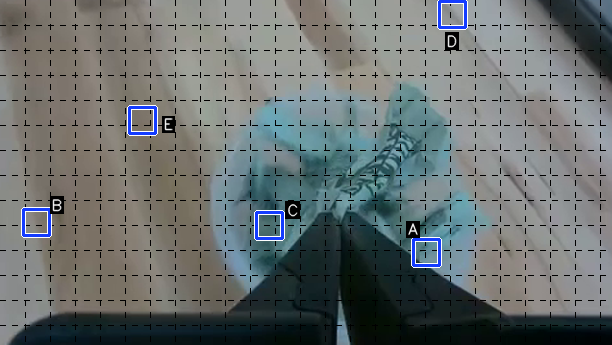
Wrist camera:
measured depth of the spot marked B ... 0.19 meters
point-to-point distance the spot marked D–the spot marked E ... 0.25 meters
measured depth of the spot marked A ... 0.15 meters
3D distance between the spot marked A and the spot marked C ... 0.06 meters
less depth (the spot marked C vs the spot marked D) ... the spot marked C
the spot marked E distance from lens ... 0.22 meters
